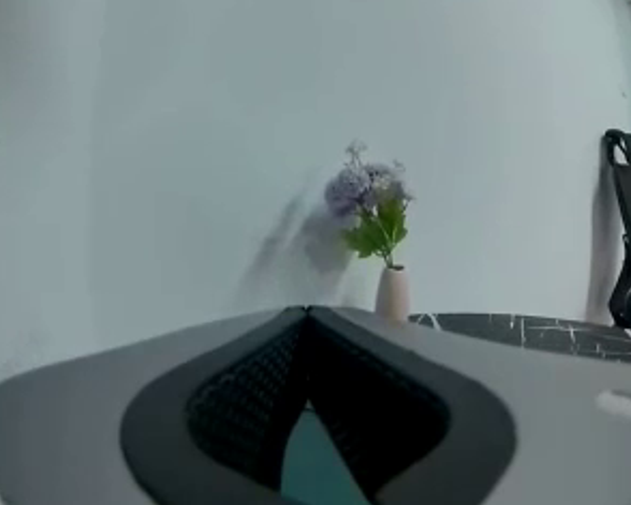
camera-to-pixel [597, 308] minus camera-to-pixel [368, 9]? I'd say 0.824 m.
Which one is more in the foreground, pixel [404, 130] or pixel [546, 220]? The closer one is pixel [404, 130].
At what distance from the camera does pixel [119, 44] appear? 0.349 m, roughly.
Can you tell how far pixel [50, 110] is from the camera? Maybe 0.328 m.
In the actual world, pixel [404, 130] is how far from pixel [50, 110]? About 0.604 m, straight-line.
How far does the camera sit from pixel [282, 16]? The depth is 0.436 m.
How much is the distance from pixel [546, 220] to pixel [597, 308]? 0.830 m or so.
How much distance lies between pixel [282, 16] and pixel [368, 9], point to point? Looks like 0.191 m.
